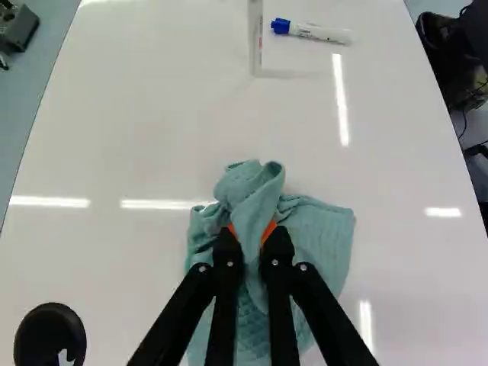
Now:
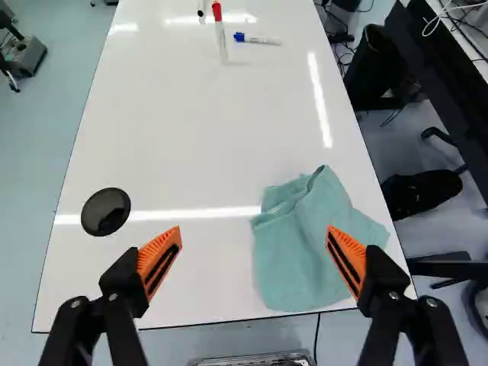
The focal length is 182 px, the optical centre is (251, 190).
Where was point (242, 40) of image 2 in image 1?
[286, 32]
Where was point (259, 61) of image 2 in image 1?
[313, 72]
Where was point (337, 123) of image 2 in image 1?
[445, 204]
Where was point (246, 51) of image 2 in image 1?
[292, 52]
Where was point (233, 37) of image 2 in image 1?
[271, 29]
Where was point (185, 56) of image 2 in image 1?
[191, 55]
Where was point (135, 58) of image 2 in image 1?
[111, 54]
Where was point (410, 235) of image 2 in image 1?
hidden
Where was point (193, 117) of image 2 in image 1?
[198, 173]
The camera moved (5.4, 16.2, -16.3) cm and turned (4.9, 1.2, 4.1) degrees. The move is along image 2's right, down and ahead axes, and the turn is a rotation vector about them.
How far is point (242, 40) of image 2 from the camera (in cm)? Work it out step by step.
Match in image 1: (286, 32)
Lens distortion: small
Without the rotation = (286, 32) rotated by (-4.9, -1.2, -4.1) degrees = (270, 56)
Parallax in x = 270 - 242 = 28 px
Pixels from centre = 270 - 251 = 19 px
Depth = (focal length × move right - pixels from centre × move ahead) / parallax = (182 × 5.4 - 19 × (-16.3)) / 28 = (982.8 - (-309.7)) / 28 = 1292.5 / 28 = 46.2 cm
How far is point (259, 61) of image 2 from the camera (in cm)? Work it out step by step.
Match in image 1: (313, 72)
Lens distortion: small
Without the rotation = (313, 72) rotated by (-4.9, -1.2, -4.1) degrees = (298, 90)
Parallax in x = 298 - 259 = 39 px
Pixels from centre = 298 - 251 = 47 px
Depth = (focal length × move right - pixels from centre × move ahead) / parallax = (182 × 5.4 - 47 × (-16.3)) / 39 = (982.8 - (-766.1)) / 39 = 1748.9 / 39 = 44.8 cm
